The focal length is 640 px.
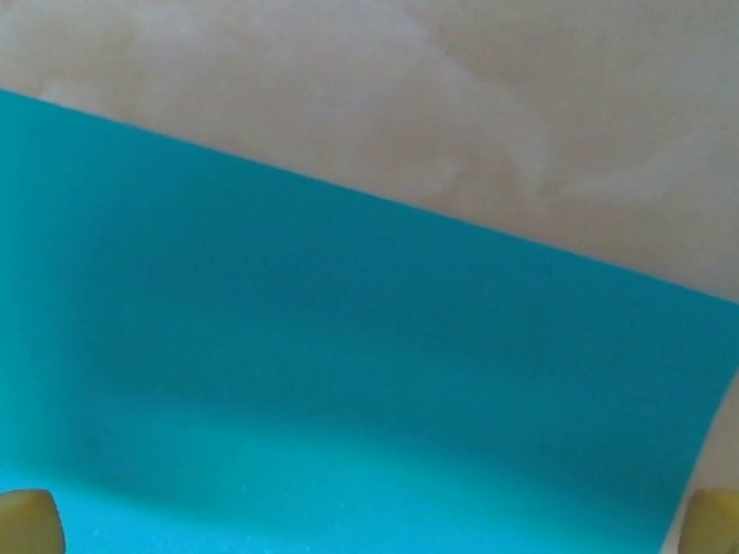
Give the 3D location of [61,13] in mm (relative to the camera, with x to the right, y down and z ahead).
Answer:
(-48, -41, 98)

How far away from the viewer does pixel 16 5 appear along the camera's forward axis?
0.324ft

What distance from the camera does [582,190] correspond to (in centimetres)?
9.3

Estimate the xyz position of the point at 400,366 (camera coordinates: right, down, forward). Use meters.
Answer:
(0.005, 0.014, 0.100)

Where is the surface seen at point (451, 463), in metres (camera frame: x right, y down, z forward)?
(0.013, 0.030, 0.101)

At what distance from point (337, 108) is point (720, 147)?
56mm

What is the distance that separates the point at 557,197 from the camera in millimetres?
94

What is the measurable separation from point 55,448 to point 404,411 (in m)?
0.061

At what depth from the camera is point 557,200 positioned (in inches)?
3.70

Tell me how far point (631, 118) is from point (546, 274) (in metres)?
0.026

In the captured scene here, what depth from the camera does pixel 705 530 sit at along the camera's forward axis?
8.8 centimetres

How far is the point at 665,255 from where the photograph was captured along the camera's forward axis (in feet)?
0.306

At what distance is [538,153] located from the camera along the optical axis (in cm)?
9.3

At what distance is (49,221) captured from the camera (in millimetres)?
103

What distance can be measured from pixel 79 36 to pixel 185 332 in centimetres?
4.9

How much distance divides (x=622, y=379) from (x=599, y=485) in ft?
0.058

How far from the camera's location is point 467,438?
10.0 centimetres

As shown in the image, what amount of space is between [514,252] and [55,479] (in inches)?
3.42
